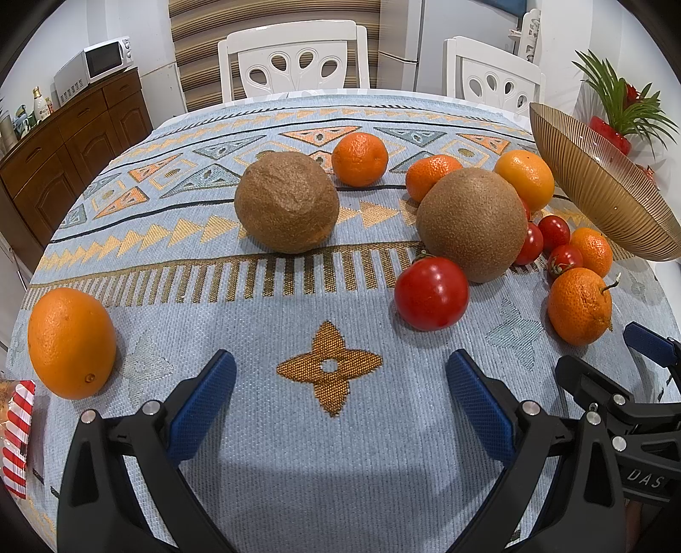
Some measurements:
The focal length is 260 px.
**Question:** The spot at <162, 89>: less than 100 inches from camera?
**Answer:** Yes.

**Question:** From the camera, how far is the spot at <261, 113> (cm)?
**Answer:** 27.8 centimetres.

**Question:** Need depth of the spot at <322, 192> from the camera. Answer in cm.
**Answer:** 12.5 centimetres.

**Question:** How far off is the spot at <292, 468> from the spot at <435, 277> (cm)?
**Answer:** 9.7 centimetres.

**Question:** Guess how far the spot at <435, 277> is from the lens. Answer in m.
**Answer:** 0.103 metres.

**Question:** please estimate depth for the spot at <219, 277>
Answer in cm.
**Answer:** 13.8 centimetres.

